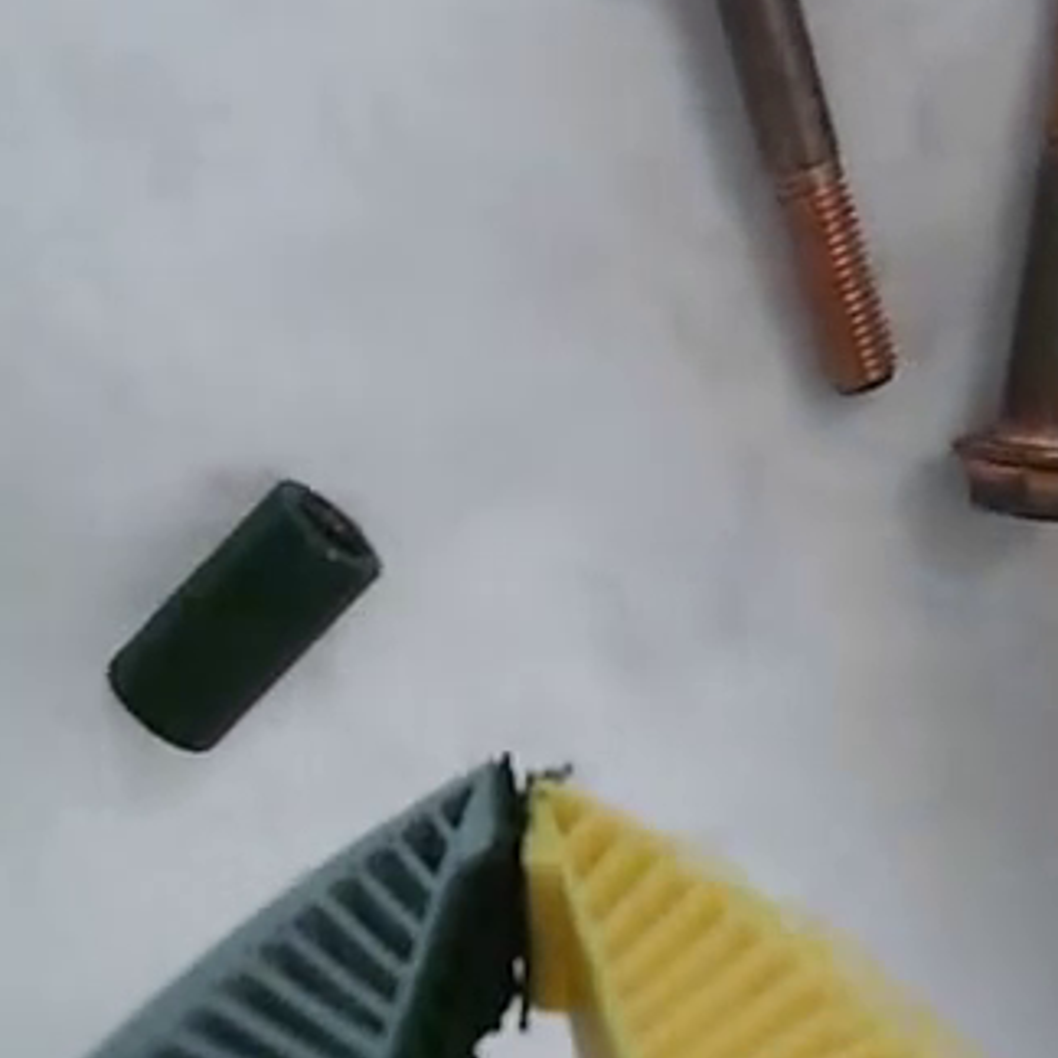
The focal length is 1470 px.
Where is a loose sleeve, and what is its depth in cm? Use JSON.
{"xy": [240, 618], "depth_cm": 19.3}
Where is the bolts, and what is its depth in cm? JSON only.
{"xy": [769, 76], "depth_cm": 18.8}
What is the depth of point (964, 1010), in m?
0.22
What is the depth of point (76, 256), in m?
0.20
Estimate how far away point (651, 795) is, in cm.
21.2
